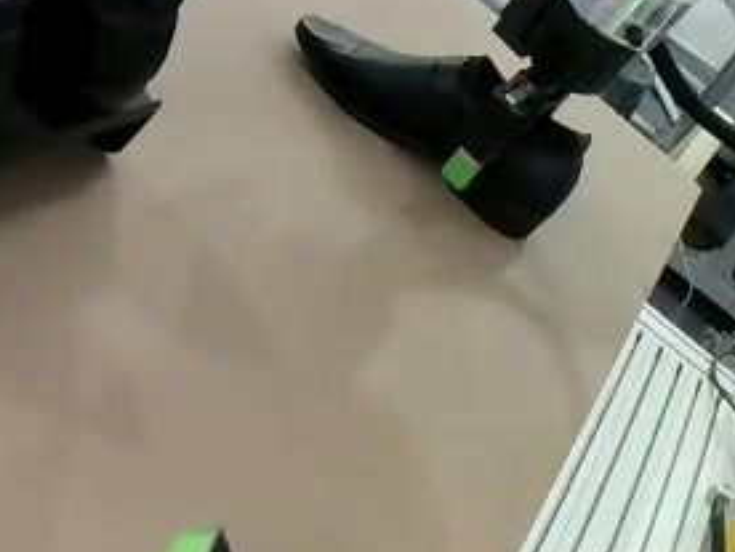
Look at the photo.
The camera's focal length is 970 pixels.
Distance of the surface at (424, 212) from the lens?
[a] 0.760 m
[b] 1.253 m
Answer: a
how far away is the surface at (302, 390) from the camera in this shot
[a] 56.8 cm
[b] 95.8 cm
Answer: a
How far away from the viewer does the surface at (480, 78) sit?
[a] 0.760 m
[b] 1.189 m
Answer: a
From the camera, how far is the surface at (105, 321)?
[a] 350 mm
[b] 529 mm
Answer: b
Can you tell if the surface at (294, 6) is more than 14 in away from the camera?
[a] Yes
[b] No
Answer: a
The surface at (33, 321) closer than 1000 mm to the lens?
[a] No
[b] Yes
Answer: b
